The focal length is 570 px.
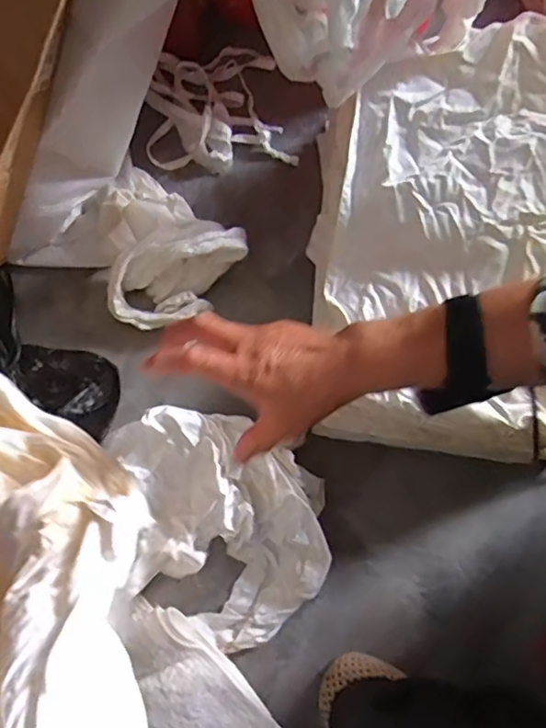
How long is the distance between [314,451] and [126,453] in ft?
0.682

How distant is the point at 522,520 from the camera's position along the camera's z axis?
64.1 centimetres

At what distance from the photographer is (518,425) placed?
1.698 feet

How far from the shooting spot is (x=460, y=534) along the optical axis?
0.632 m

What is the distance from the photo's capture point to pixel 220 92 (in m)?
0.746

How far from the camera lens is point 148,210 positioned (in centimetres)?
64.7

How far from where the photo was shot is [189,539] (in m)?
0.583

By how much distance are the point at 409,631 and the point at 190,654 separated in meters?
0.232

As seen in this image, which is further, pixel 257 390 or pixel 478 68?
pixel 478 68

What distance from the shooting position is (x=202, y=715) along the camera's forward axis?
0.530 meters

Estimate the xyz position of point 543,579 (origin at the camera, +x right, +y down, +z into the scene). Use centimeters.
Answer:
(29.6, 23.6, 62.3)

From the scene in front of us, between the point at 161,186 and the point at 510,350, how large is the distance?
0.489 meters

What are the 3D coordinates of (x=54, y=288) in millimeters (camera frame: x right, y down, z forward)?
(-263, -91, 687)

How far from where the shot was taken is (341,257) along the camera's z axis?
0.600 m

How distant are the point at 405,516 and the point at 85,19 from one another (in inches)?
23.17

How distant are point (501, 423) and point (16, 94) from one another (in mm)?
460

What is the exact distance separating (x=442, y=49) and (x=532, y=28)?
0.276ft

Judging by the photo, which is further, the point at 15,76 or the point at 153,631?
the point at 153,631

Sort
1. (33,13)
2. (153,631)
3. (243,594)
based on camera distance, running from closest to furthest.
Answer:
(33,13) → (153,631) → (243,594)

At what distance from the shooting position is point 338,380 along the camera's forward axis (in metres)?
0.405

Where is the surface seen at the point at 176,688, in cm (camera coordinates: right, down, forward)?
(-9.1, 30.5, 53.7)

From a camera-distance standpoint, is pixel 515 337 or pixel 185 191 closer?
pixel 515 337

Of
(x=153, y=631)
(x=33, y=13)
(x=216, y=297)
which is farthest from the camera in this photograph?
(x=216, y=297)
